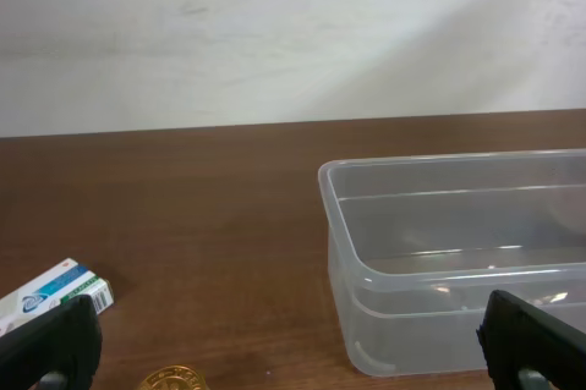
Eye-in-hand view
Input: Which horizontal direction in the frame leads the container at pixel 458,226 to the box at pixel 69,281?
Output: left
Input: Would 0.4 m of travel straight ahead put the fingertips short of the box at pixel 69,281? (Y/N)
Output: N
Input: Does moving the gripper forward 0.48 m result in the fingertips passing the container at pixel 458,226? (Y/N)
Output: Y
